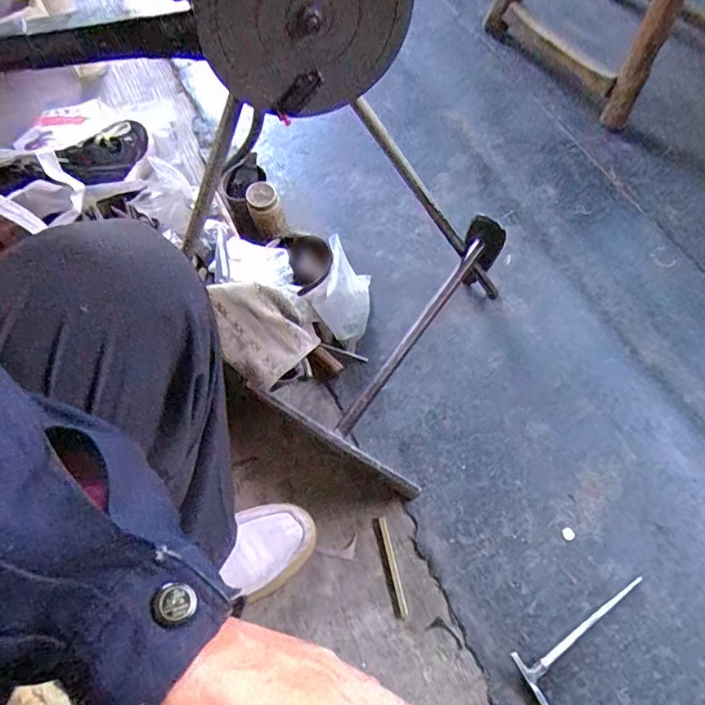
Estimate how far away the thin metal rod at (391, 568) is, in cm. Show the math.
Opposite edges: (382, 516), (405, 620)
True span ≈ 13.1 cm
Apparent span = sqrt((405 - 382)^2 + (620 - 516)^2) = 107 px
Focal length ≈ 520 px
Distance = focal length * true span / apparent span = 520 * 13.1 / 107 = 63.7 cm
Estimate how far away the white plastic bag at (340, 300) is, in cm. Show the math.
Opposite edges: (334, 234), (351, 351)
True span ≈ 16.8 cm
Apparent span = sqrt((351 - 334)^2 + (351 - 234)^2) = 118 px
Distance = focal length * true span / apparent span = 520 * 16.8 / 118 = 74.0 cm
